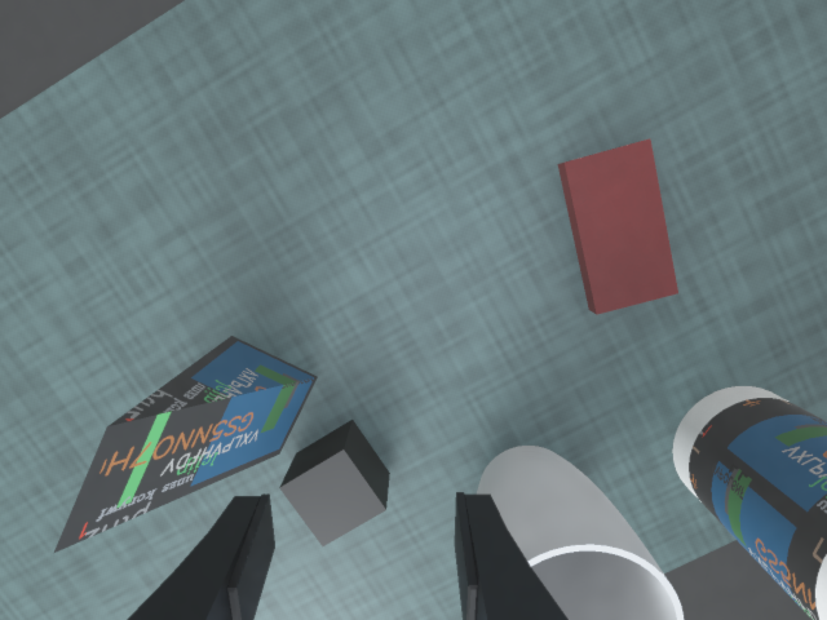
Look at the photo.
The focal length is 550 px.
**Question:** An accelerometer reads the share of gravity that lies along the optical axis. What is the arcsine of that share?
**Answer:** approximately 79 deg

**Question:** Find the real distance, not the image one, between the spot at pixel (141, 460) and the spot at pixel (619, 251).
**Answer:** approximately 7.3in

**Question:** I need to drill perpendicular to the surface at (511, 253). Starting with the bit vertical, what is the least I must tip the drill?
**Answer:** approximately 0 deg

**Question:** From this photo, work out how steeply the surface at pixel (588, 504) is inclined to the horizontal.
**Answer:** approximately 88 deg

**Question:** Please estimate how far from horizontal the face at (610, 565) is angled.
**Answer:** approximately 85 deg

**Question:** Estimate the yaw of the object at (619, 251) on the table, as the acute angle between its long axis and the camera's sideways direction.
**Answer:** approximately 75 deg

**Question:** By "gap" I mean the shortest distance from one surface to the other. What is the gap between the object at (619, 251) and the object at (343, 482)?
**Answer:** approximately 4.5in

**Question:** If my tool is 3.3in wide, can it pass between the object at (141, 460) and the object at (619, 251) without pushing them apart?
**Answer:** yes

